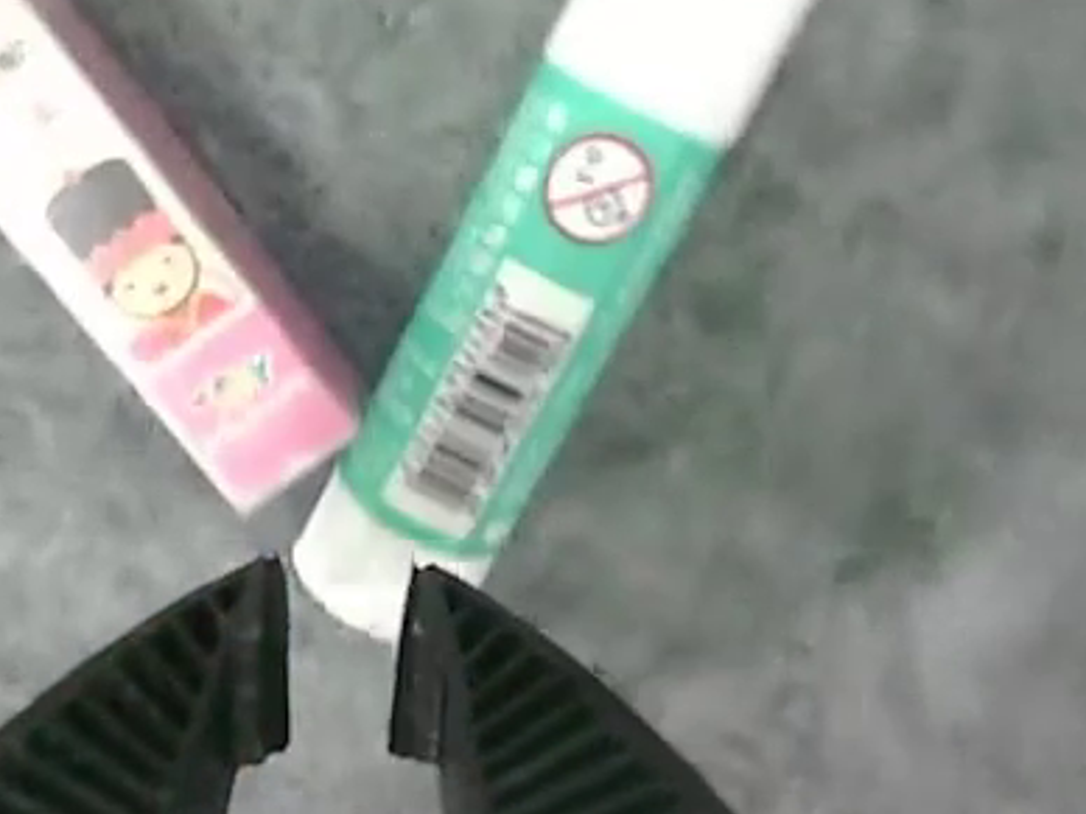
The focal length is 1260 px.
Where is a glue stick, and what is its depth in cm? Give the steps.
Location: (549, 267)
Endpoints: (472, 198), (644, 292)
Size in the image = √((644 − 472)² + (292 − 198)²) = 196 px
Real size ≈ 1.9 cm
Distance = focal length × real size ÷ size in the image = 1260 × 1.9 ÷ 196 = 12.2 cm
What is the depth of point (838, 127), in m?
0.132
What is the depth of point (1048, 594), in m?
0.150
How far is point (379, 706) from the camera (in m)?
0.155
